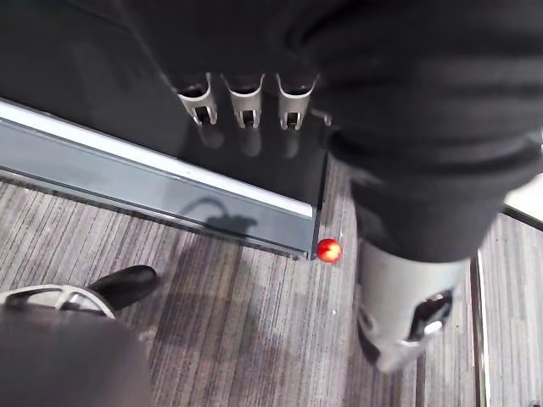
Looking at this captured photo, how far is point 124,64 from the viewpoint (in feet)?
1.477

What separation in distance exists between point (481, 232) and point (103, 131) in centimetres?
50.1

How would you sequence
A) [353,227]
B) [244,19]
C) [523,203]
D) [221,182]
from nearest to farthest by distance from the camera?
[244,19], [221,182], [353,227], [523,203]

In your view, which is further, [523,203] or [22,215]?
[523,203]

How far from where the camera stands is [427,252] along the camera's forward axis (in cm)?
7.8

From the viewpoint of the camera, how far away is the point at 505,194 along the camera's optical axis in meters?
0.064

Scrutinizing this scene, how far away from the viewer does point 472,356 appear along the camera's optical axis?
0.749m

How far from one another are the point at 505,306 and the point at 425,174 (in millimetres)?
1098

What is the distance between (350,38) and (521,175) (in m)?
0.050

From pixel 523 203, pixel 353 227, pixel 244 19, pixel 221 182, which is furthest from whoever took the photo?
pixel 523 203

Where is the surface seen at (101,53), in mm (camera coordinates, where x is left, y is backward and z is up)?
(305, -441, 270)

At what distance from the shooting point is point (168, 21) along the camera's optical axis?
6.6 centimetres

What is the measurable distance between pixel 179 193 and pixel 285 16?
40.5 cm

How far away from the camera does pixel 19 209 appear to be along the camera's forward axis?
46.6 cm

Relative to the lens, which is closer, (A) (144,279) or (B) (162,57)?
(B) (162,57)

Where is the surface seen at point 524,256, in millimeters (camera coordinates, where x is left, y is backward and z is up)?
(-888, -924, -164)

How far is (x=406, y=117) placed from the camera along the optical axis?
0.058m

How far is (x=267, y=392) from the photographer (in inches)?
21.33

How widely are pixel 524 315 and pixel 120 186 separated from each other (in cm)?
123.5

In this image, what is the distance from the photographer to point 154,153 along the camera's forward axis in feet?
1.400

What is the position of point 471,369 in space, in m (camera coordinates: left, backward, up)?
(-0.556, -0.739, -0.457)

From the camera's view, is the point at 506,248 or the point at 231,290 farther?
the point at 506,248

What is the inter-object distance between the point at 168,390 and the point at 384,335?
54.3cm
